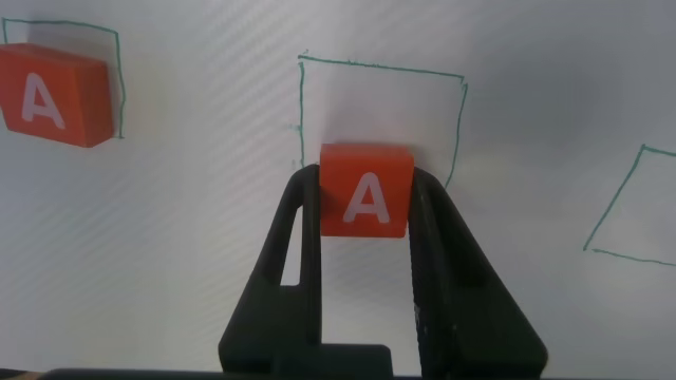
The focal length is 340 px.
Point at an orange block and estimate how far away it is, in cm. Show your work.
Location: (55, 90)
Opposite edges: (45, 137), (65, 53)
Size in the image = √((65 − 45)² + (137 − 53)²) = 86 px
True size ≈ 3.1 cm
Depth = focal length × true size / size in the image = 340 × 3.1 / 86 = 12.3 cm
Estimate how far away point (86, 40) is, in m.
0.119
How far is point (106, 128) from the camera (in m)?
0.128
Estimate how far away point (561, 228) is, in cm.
13.6
